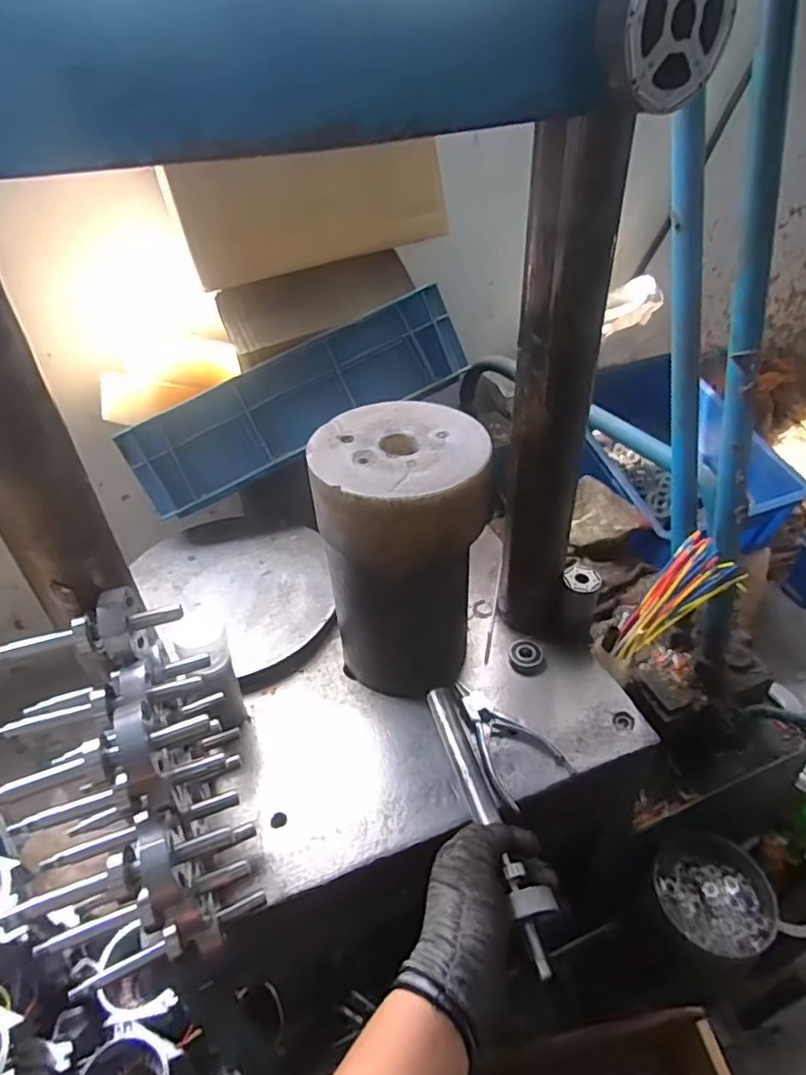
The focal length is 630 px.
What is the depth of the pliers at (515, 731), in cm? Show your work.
Edges: (457, 685), (572, 772)
Physical size across the line of sight ≈ 13.2 cm
Apparent size = √((572 − 457)² + (772 − 685)²) = 144 px
Distance from the camera = focal length × physical size ÷ apparent size = 630 × 13.2 ÷ 144 = 57.8 cm
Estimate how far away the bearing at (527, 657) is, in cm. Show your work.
Edges: (527, 639), (527, 677)
Physical size across the line of sight ≈ 3.9 cm
Apparent size = 677 − 639 = 38 px
Distance from the camera = focal length × physical size ÷ apparent size = 630 × 3.9 ÷ 38 = 64.7 cm
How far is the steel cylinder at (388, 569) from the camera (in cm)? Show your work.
Edges: (399, 400), (399, 698)
Physical size across the line of sight ≈ 27.6 cm
Apparent size = 698 − 400 = 298 px
Distance from the camera = focal length × physical size ÷ apparent size = 630 × 27.6 ÷ 298 = 58.3 cm
